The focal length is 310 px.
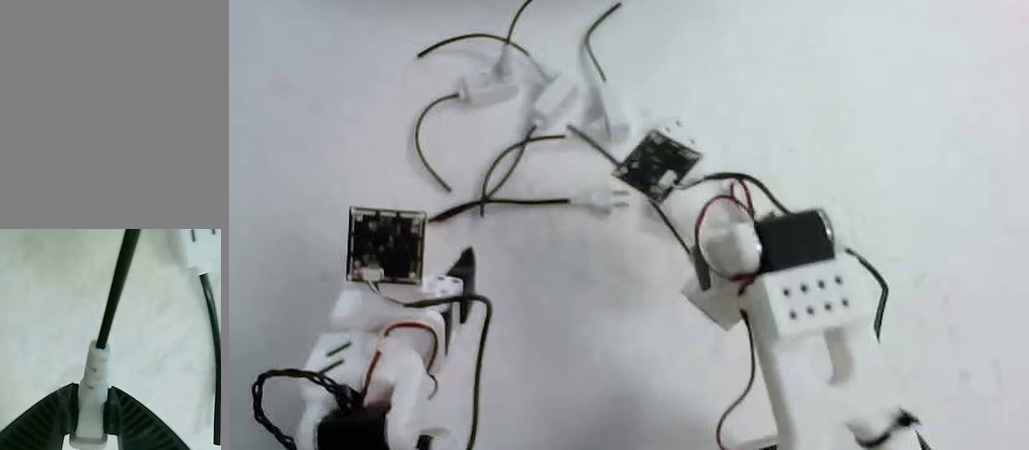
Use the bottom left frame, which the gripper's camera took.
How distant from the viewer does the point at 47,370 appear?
21.3cm

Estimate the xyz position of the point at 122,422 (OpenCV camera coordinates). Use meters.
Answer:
(0.004, 0.030, 0.110)

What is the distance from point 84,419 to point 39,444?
0.100 feet

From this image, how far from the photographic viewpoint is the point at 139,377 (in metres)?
0.22

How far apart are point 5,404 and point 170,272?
5.63 inches

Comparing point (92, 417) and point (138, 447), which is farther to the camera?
point (92, 417)

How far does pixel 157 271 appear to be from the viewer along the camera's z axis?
0.20m

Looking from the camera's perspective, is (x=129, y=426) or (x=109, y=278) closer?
(x=129, y=426)

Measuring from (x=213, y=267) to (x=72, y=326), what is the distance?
0.10 metres

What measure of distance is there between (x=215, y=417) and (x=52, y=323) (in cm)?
14.0

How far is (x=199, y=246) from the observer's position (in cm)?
19.0

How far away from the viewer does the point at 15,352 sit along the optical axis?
0.680 feet

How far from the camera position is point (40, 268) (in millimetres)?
197

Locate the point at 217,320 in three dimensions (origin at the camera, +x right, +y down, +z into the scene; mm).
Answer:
(73, -13, 216)

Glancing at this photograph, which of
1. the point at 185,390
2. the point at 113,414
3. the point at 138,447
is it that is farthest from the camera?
the point at 185,390

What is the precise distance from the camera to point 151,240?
7.88 inches

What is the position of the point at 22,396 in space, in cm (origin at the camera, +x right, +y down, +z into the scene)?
(-6.1, 4.0, 21.5)

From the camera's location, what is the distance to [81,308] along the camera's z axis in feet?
0.67

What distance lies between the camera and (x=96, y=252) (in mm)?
198

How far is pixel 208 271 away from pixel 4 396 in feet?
0.53

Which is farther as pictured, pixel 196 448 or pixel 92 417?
pixel 196 448

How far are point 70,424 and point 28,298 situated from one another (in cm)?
10.5

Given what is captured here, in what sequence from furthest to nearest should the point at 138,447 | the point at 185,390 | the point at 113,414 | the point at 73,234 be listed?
the point at 185,390, the point at 73,234, the point at 113,414, the point at 138,447
